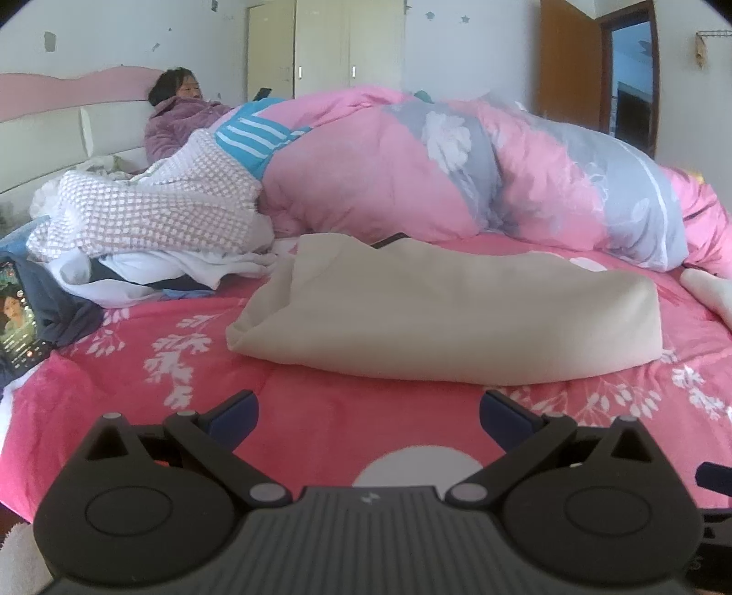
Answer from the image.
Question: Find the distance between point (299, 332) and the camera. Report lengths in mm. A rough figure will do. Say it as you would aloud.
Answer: three hundred millimetres

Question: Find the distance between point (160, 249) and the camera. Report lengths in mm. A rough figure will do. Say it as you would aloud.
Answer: three hundred ninety-nine millimetres

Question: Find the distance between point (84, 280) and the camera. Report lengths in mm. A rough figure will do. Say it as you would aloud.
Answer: three hundred forty-nine millimetres

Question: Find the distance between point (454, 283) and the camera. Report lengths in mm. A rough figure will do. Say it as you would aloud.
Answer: four hundred sixteen millimetres

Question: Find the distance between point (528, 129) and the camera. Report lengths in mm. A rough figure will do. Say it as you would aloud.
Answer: five hundred forty-six millimetres

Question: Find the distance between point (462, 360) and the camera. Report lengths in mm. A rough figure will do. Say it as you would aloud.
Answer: two hundred seventy-six millimetres

